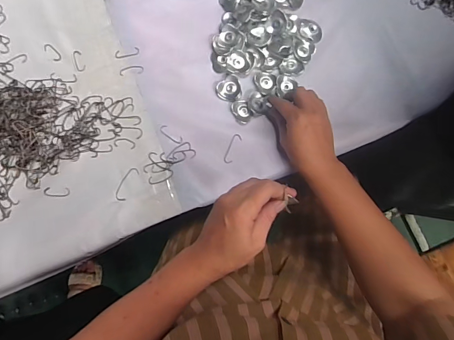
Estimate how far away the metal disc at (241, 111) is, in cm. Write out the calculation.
Edges: (236, 100), (246, 123)
True size: about 3.7 cm
Size in the image = sqrt((246 - 236)^2 + (123 - 100)^2) = 25 px
Focal length: about 340 px
Distance from the camera = focal length * true size / size in the image = 340 * 3.7 / 25 = 50.3 cm
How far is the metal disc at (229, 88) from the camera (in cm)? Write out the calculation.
Edges: (229, 75), (229, 101)
True size: about 4.0 cm
Size in the image = 101 - 75 = 26 px
Distance from the camera = focal length * true size / size in the image = 340 * 4.0 / 26 = 52.3 cm
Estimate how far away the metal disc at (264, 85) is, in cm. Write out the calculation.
Edges: (264, 72), (264, 95)
True size: about 3.5 cm
Size in the image = 95 - 72 = 23 px
Distance from the camera = focal length * true size / size in the image = 340 * 3.5 / 23 = 51.7 cm
